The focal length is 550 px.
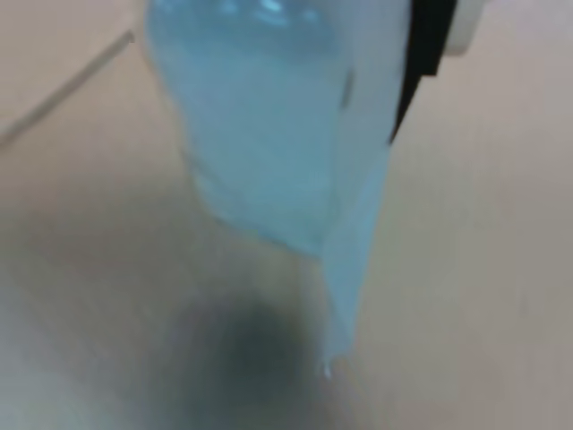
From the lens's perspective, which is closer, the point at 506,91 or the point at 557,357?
the point at 557,357

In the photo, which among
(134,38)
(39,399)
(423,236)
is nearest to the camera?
(39,399)

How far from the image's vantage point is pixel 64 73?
0.175 metres

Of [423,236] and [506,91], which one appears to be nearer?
[423,236]

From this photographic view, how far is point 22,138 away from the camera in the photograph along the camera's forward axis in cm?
16.1

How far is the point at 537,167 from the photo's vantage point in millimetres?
176

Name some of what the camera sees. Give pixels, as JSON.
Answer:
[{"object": "clear cotton packet", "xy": [269, 135]}]

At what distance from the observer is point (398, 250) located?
0.509 feet

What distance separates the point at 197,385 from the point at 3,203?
72 millimetres

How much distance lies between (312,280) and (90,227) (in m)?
0.062

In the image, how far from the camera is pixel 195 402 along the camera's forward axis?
0.128 metres

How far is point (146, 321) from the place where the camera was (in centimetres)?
13.7

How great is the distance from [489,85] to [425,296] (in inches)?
3.42

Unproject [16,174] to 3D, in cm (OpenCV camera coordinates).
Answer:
(-7.5, -1.1, 15.4)

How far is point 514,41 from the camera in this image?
0.681ft

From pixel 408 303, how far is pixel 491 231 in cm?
3.6

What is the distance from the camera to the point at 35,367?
5.03 inches

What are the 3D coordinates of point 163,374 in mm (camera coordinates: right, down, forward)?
(-29, 38, 130)
